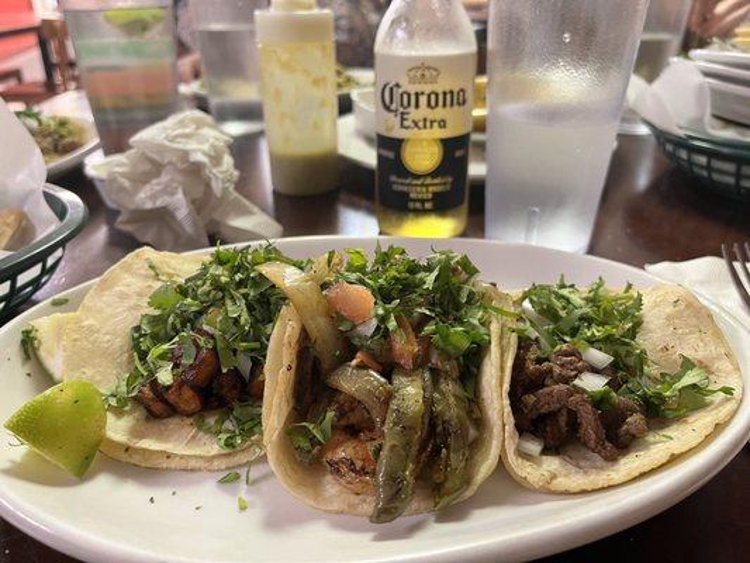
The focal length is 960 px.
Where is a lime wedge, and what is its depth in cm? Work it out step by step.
Pixel: (64, 425)
Opposite edges: (6, 424), (106, 424)
Span in the image = 106 - 6 = 100 px
Physical span: about 4.7 cm
Depth = focal length * physical span / span in the image = 960 * 4.7 / 100 = 45.1 cm
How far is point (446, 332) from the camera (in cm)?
48.5
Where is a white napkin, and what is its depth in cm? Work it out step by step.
Pixel: (182, 186)
Opposite edges: (111, 155), (279, 235)
Span in the image = sqrt((279 - 111)^2 + (235 - 155)^2) = 186 px
Physical span: about 14.0 cm
Depth = focal length * physical span / span in the image = 960 * 14.0 / 186 = 72.3 cm
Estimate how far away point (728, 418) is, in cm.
44.3
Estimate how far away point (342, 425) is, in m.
0.483
